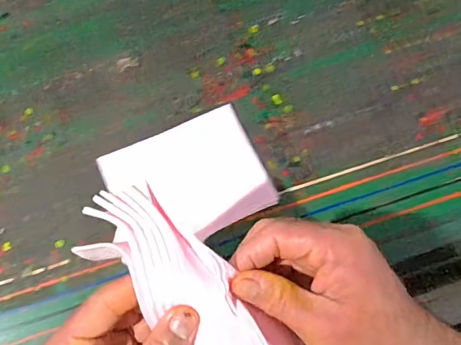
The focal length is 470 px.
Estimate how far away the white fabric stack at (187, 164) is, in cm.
51.1
